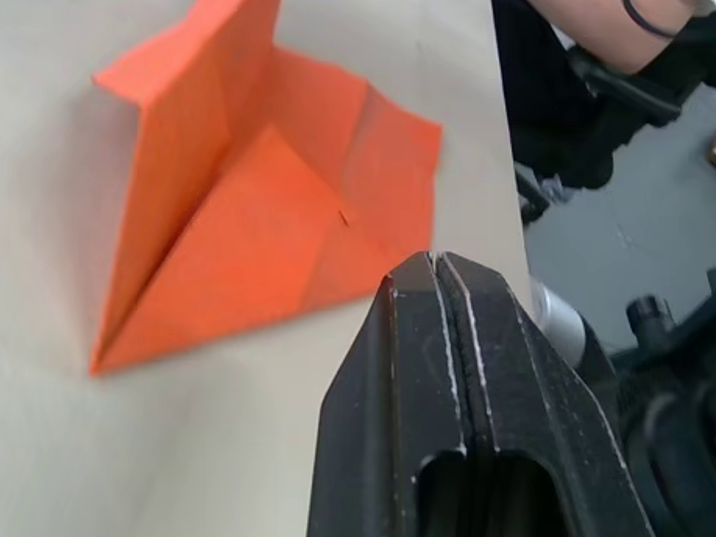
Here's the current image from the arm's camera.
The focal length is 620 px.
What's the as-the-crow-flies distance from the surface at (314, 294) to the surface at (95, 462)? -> Approx. 6.2 centimeters
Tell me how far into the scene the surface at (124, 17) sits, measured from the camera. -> Approx. 19.9 centimeters
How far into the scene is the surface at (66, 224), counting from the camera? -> Approx. 14.7 centimeters
